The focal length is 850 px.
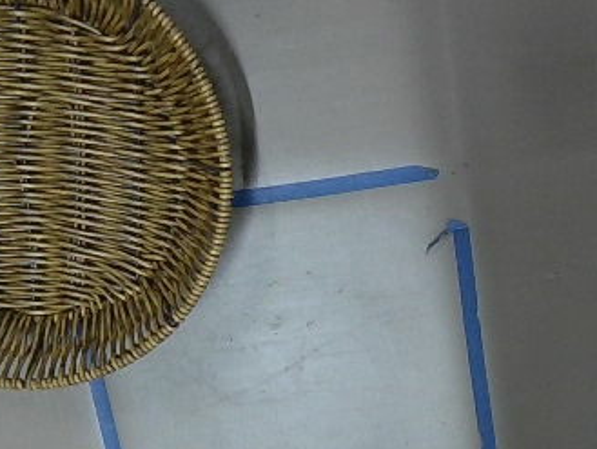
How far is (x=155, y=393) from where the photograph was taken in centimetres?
55.3

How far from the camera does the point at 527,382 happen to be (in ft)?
1.70

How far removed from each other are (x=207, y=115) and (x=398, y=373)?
19.5 cm

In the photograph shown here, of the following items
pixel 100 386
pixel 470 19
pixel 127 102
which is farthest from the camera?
pixel 100 386

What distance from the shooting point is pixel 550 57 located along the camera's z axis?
1.569 ft

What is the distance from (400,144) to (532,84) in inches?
3.32

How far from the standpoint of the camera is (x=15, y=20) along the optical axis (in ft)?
1.68

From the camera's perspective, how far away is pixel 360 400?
536mm

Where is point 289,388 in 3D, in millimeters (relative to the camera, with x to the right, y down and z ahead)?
(-6, 104, 541)

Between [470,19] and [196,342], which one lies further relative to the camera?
[196,342]

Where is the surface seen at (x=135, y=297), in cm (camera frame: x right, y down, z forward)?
(-9.6, 4.4, 52.5)

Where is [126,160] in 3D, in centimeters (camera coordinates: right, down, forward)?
(-9.9, -3.6, 51.8)

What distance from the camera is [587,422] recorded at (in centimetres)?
51.9

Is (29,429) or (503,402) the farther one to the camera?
(29,429)

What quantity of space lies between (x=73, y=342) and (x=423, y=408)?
217 mm

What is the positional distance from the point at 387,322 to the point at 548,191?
0.13 meters

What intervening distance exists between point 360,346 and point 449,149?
0.13 metres

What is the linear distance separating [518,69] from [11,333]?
0.34 metres

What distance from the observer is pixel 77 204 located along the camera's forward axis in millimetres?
527

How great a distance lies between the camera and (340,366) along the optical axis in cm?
53.3

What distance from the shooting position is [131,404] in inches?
21.93

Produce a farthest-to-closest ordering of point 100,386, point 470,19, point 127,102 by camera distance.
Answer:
point 100,386, point 127,102, point 470,19

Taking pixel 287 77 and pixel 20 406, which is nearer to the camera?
pixel 287 77
